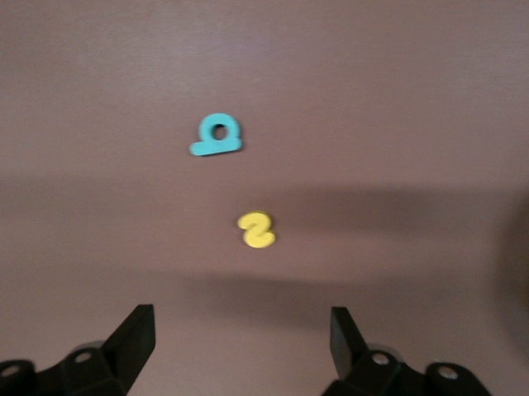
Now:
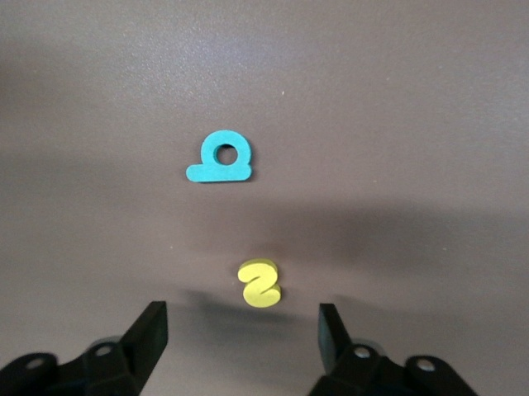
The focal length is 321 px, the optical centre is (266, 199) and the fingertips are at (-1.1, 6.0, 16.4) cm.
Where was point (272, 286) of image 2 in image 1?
[267, 230]
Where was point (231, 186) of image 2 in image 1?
[225, 156]
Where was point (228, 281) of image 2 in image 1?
[230, 230]
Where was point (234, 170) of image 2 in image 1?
[227, 143]
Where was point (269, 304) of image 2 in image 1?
[267, 245]
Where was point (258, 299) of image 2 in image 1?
[256, 241]
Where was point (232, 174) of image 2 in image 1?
[226, 146]
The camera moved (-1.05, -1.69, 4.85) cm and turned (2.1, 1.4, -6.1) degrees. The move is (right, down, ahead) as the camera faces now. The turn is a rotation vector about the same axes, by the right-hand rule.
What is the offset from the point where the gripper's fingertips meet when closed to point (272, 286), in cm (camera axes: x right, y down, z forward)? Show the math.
In image 1: (267, 230)
Lens distortion: small
Without the rotation = (267, 230) rotated by (-2.1, -1.4, 6.1) degrees = (255, 241)
Shift in y = 241 - 286 = -45 px
Pixels from centre = 241 - 199 = 42 px
Depth = (focal length * move down - pixels from centre * move ahead) / shift = (321 * (-1.69) - 42 * 4.85) / (-45) = (-542.49 - 203.7) / (-45) = -746.19 / (-45) = 16.6 cm
Right of the camera = (x - centre x) * depth / focal length = (272 - 266) * 16.6 / 321 = 0.3 cm
Down from the camera = (y - centre y) * depth / focal length = (286 - 199) * 16.6 / 321 = 4.5 cm
From the fingertips = (right, down, depth) - fingertips = (0.3, 4.5, 16.6) - (-1.1, 6.0, 16.4) = (1.4, -1.5, 0.2) cm
Would the fingertips close on that exact spot? maybe
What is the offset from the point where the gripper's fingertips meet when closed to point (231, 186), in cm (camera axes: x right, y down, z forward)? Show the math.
In image 1: (225, 156)
Lens distortion: small
Without the rotation = (225, 156) rotated by (-2.1, -1.4, 6.1) degrees = (221, 163)
Shift in y = 163 - 186 = -23 px
Pixels from centre = 163 - 199 = -36 px
Depth = (focal length * move down - pixels from centre * move ahead) / shift = (321 * (-1.69) - (-36) * 4.85) / (-23) = (-542.49 - (-174.6)) / (-23) = -367.89 / (-23) = 16.0 cm
Right of the camera = (x - centre x) * depth / focal length = (231 - 266) * 16.0 / 321 = -1.7 cm
Down from the camera = (y - centre y) * depth / focal length = (186 - 199) * 16.0 / 321 = -0.6 cm
From the fingertips = (right, down, depth) - fingertips = (-1.7, -0.6, 16.0) - (-1.1, 6.0, 16.4) = (-0.6, -6.6, -0.4) cm
Would the fingertips close on that exact spot? no
